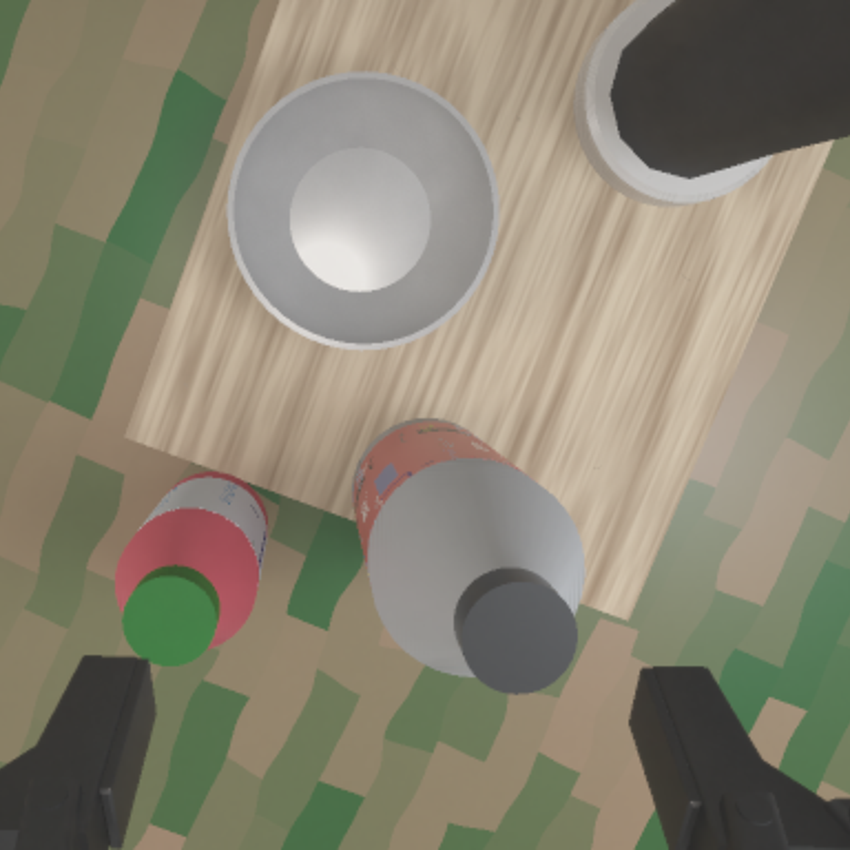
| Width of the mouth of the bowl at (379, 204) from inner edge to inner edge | 107 millimeters |
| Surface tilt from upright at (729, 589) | 90 degrees |
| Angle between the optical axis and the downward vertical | 10 degrees |
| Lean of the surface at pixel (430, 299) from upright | 38 degrees |
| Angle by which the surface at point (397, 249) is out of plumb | 90 degrees |
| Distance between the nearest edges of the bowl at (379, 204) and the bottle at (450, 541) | 36 millimeters |
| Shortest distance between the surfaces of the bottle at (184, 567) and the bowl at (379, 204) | 72 millimeters |
